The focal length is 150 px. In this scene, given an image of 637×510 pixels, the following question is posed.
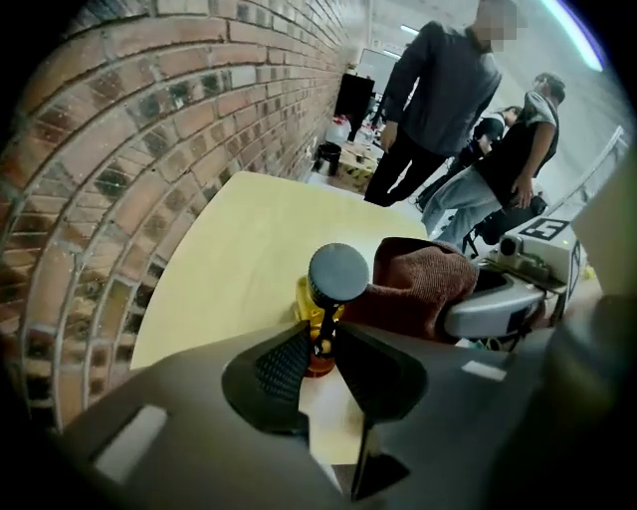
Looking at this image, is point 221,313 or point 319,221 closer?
point 221,313

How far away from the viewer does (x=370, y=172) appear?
1.309m

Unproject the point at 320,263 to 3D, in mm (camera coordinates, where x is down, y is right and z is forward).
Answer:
(8, 0, 85)

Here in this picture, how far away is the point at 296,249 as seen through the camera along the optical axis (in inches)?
12.17

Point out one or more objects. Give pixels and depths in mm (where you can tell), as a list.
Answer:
- small yellow bottle [311, 304]
- dark round cap [337, 274]
- cloth [423, 284]: 82 mm

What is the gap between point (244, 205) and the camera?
1.120 feet

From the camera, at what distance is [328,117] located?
1.419m

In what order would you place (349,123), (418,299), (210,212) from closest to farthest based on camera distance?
1. (418,299)
2. (210,212)
3. (349,123)

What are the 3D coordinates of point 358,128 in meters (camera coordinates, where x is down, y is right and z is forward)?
(-1.687, 0.534, 1.726)

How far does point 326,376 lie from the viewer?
0.684ft

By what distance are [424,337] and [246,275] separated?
28.1 centimetres

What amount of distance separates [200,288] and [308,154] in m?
1.279

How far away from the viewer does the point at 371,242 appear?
347 mm

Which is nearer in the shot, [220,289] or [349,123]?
[220,289]

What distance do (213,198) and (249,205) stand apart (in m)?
0.111

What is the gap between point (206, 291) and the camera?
238 millimetres

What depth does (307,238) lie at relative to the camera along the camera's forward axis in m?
0.325

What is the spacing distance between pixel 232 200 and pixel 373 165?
4.861ft
